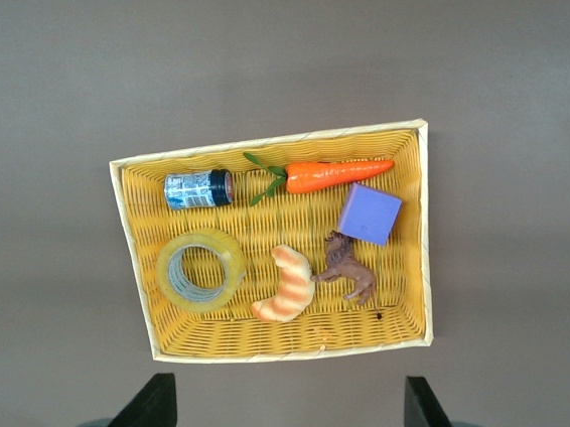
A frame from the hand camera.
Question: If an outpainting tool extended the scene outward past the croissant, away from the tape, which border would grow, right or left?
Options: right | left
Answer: right

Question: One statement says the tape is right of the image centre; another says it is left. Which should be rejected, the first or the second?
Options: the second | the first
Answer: the first

